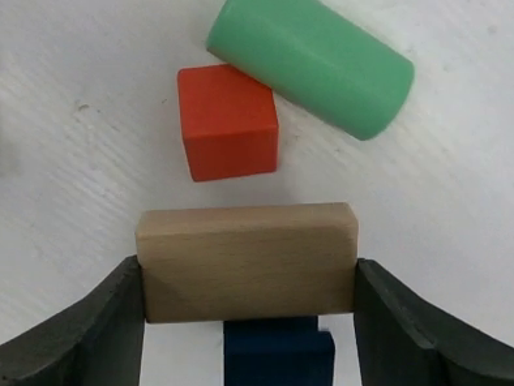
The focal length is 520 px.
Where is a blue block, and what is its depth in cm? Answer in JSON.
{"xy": [278, 374], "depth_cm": 13.4}
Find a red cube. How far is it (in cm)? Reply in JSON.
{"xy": [227, 120], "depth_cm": 15.8}
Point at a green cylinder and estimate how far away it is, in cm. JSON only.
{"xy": [311, 48], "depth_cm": 14.3}
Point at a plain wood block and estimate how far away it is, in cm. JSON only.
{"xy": [247, 261], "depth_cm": 13.8}
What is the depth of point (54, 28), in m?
0.160
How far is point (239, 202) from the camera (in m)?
0.182
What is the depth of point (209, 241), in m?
0.136
